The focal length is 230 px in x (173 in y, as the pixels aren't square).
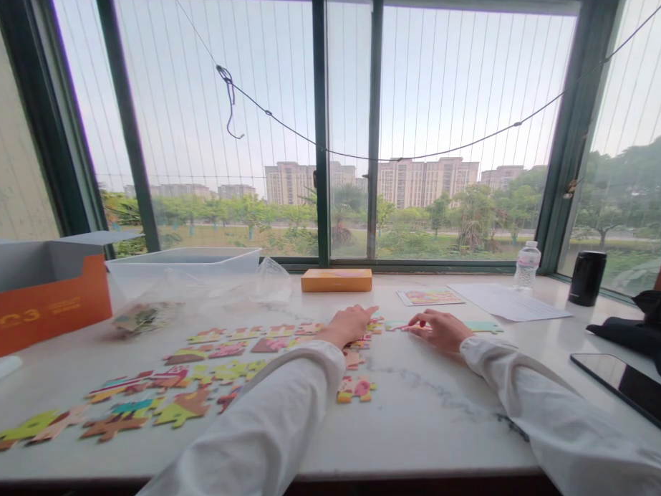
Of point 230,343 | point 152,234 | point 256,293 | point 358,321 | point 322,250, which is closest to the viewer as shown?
point 358,321

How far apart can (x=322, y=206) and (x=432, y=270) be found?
578 millimetres

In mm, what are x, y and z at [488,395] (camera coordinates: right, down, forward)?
(223, 280, 285)

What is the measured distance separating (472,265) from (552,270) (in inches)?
14.71

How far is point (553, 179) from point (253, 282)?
1214mm

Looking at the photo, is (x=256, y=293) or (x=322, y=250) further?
(x=322, y=250)

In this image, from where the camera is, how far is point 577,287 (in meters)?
0.536

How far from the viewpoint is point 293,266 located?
3.232 feet

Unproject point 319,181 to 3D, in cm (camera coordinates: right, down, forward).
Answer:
(-3.5, -32.6, 87.0)

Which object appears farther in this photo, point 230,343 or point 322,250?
point 322,250

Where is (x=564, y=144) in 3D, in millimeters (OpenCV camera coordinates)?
(904, -539, 706)

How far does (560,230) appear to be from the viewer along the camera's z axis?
77.6cm

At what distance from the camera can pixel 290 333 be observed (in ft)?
1.677

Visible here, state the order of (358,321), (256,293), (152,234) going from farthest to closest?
(152,234), (256,293), (358,321)

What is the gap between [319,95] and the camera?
31.05 inches

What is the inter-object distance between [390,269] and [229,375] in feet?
2.291

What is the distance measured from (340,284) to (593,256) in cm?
75.7

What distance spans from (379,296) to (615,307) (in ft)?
2.642

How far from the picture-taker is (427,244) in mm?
5052

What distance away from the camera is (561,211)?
757mm

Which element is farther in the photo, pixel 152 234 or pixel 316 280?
pixel 152 234

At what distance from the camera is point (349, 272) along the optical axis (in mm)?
808

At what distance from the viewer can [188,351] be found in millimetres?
482
